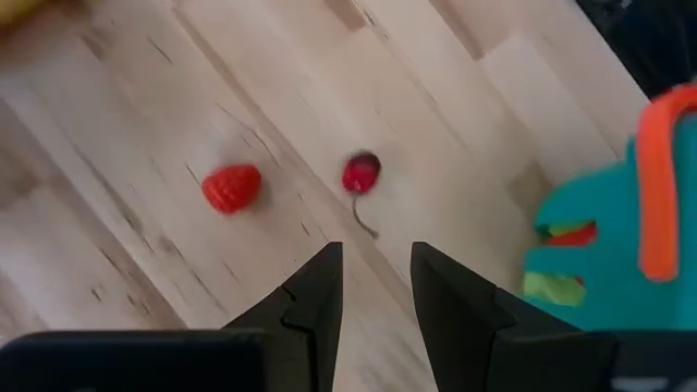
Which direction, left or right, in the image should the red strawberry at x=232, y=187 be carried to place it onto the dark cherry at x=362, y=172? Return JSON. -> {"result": "right"}
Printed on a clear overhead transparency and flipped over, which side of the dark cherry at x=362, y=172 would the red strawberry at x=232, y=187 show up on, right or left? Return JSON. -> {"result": "right"}
